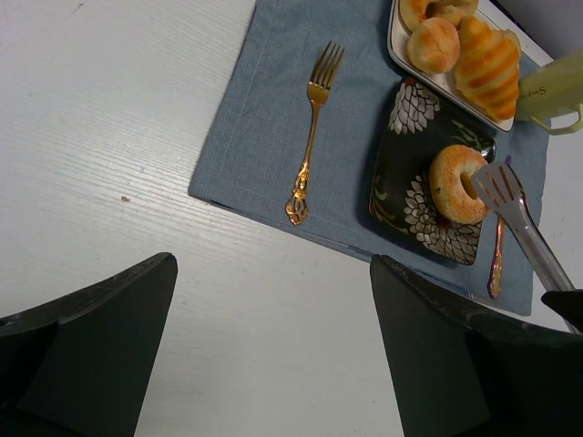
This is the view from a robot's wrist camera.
(1) Do you know how far the fingertips are from the croissant in m? Number only.
Solution: 0.447
(2) Looking at the gripper, is the bread at pixel (434, 43) off to its left or its right?
Solution: right
(3) How far should you strafe to line up with the dark flowered plate at pixel (425, 123) in m?
Solution: right: 0.186
(4) What's the spacing between the jaw tips and the white plate at pixel (442, 82) in m? Number only.
Solution: 0.448
